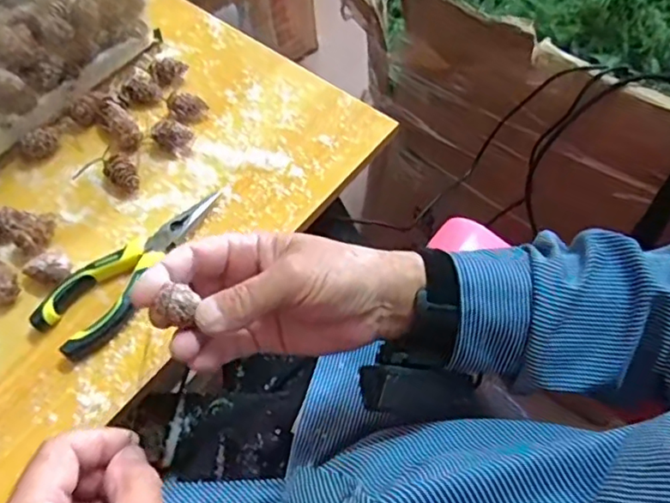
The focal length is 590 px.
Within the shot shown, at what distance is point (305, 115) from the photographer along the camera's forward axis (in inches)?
20.70

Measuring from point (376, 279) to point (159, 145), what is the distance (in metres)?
0.257

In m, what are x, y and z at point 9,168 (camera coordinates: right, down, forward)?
(-0.272, -0.069, 0.497)

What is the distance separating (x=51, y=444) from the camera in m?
0.281

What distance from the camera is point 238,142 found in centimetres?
51.3

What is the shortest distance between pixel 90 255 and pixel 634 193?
506 mm

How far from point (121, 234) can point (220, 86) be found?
0.172 meters

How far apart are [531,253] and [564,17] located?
50.9cm

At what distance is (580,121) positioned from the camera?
579mm

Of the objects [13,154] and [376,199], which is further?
[376,199]

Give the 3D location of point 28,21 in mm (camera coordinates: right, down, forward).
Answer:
(-250, -188, 484)

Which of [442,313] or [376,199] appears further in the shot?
[376,199]

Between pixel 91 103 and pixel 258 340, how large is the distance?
283 millimetres

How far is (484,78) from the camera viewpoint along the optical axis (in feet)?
2.051

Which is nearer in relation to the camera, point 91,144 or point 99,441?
point 99,441

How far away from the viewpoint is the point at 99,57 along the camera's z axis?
1.686ft

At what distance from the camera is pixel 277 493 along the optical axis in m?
0.410

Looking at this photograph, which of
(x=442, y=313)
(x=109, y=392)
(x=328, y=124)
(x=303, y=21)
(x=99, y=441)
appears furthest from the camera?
(x=303, y=21)

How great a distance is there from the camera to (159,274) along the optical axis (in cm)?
33.0

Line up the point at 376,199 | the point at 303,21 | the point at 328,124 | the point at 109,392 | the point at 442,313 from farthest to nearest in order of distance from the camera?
the point at 303,21 → the point at 376,199 → the point at 328,124 → the point at 109,392 → the point at 442,313

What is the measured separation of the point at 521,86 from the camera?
23.73 inches

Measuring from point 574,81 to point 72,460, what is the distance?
52.3cm

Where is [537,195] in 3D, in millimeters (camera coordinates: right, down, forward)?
(222, -61, 650)
